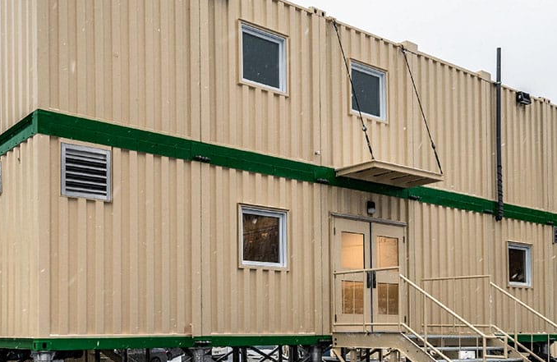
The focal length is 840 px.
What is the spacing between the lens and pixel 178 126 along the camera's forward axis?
440 inches

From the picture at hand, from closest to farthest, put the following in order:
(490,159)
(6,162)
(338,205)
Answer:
(6,162), (338,205), (490,159)

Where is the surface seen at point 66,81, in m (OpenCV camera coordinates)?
(-2.54, -1.20, 10.19)

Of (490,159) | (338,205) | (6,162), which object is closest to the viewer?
(6,162)

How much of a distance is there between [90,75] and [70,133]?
0.84 metres

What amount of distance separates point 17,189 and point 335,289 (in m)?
5.09

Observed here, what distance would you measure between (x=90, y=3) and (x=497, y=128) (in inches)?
349

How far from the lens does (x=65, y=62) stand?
10185 mm

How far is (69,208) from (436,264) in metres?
7.12

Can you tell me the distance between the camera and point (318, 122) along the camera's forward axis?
13.1m

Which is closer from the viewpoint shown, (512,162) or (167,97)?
(167,97)

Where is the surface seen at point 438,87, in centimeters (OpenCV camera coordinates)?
(288, -169, 1516)

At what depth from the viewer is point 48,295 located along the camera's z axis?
9619mm

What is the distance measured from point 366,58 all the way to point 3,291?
689 cm

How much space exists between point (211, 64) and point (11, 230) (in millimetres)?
3486

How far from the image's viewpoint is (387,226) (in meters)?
14.0

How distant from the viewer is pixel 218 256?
11.4 meters

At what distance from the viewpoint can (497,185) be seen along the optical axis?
16238 mm

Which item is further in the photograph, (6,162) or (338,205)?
(338,205)

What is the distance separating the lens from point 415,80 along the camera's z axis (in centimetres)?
1470

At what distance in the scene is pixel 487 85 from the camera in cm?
1641

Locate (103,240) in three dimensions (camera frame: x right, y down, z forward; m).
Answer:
(-2.11, 0.72, 10.23)

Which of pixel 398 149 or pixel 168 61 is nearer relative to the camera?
pixel 168 61
